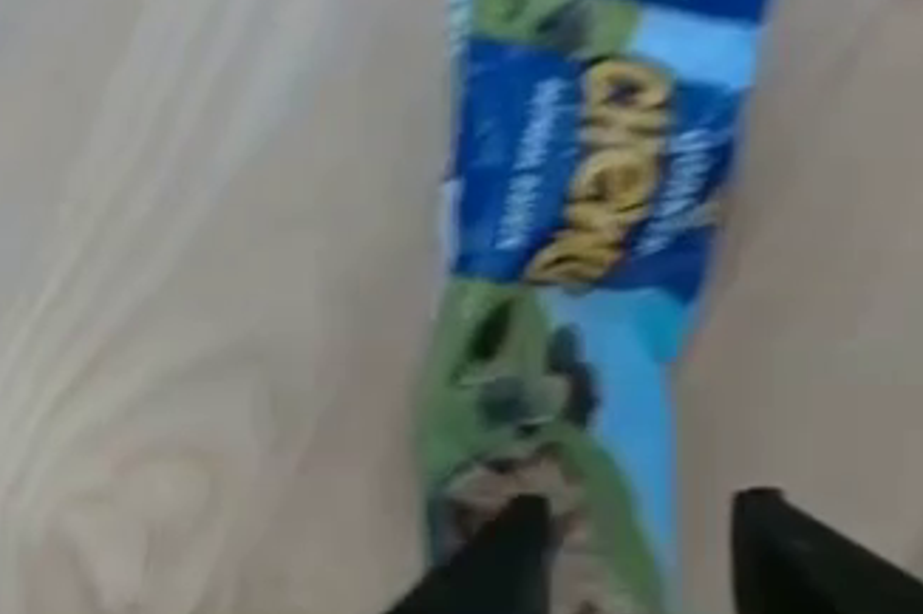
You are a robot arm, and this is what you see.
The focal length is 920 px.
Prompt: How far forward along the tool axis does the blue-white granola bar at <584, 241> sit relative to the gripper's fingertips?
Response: ~0.9 cm

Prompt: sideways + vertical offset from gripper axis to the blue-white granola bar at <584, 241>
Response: left 0.6 cm, up 3.2 cm

